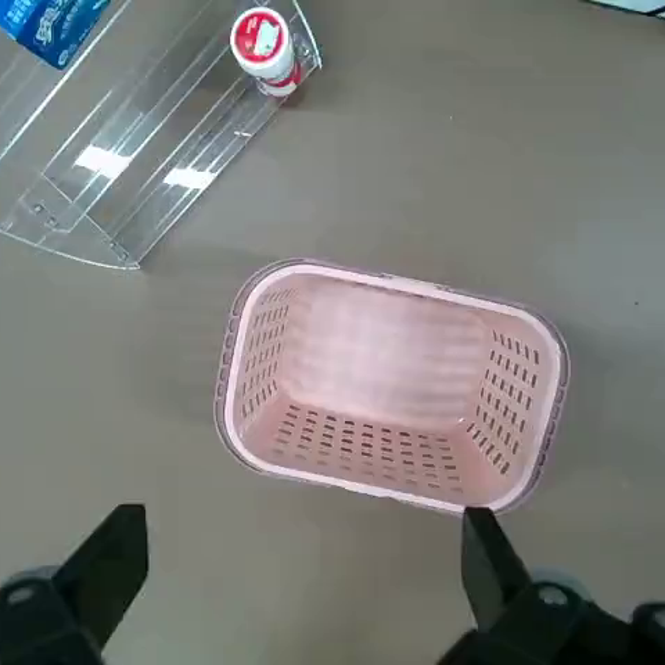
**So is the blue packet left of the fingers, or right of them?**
left

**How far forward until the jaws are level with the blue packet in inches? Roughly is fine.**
roughly 10 inches

